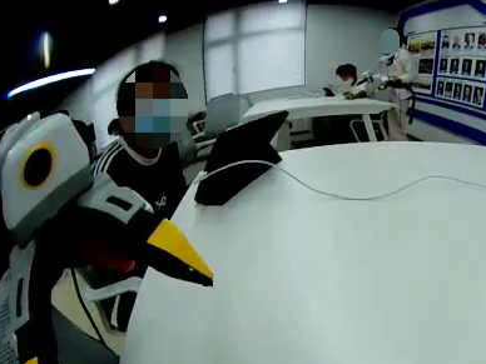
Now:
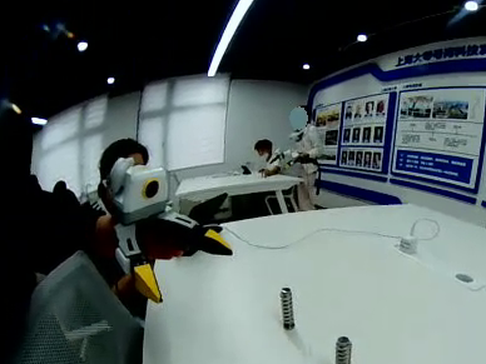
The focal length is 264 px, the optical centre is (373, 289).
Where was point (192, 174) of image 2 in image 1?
[267, 96]
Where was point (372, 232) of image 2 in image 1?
out of view
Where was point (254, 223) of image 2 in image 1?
[328, 153]
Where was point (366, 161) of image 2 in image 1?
[465, 95]
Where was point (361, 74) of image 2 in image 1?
[458, 4]
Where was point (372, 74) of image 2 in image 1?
[471, 5]
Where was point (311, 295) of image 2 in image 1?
[418, 346]
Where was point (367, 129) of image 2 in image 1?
[467, 61]
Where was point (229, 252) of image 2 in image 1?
[202, 283]
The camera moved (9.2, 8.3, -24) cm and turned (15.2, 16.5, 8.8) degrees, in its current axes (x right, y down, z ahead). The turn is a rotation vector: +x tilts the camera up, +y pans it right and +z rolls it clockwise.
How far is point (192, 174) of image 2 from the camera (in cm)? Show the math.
Same point in image 1: (267, 96)
Lens distortion: too large to triangulate
Depth ≈ 325.4 cm
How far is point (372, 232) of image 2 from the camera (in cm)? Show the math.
Same point in image 1: out of view, so can't triangulate
Depth ≈ 78.6 cm
